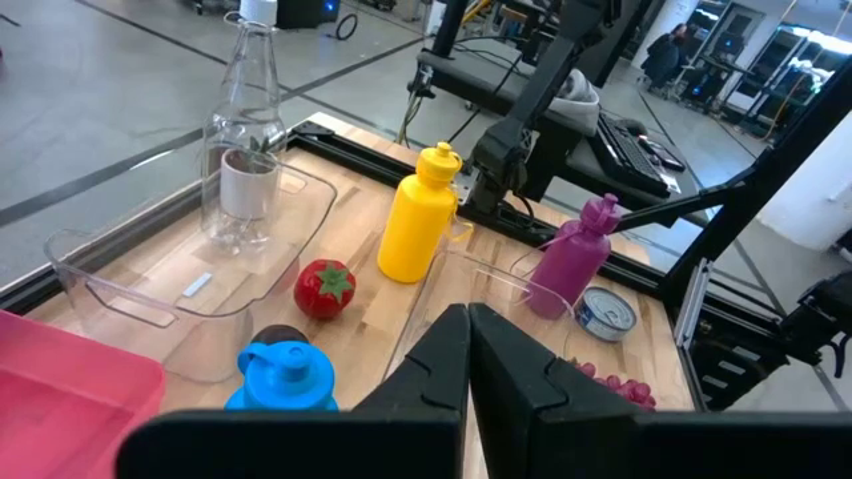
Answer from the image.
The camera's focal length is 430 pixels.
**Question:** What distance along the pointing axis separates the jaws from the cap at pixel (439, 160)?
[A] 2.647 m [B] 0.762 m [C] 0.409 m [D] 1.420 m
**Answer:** C

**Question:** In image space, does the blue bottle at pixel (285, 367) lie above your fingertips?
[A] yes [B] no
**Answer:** B

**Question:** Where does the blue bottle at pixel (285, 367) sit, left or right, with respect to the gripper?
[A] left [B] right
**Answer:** A

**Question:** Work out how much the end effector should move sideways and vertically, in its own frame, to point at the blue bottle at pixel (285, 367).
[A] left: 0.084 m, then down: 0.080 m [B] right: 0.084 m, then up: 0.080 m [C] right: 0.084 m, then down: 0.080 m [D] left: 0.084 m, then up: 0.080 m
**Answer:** A

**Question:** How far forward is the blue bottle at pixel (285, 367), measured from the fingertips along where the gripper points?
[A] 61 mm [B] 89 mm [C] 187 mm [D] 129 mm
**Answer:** B

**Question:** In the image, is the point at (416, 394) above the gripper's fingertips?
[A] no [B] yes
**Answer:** A

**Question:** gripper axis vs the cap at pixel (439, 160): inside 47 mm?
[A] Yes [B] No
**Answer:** A

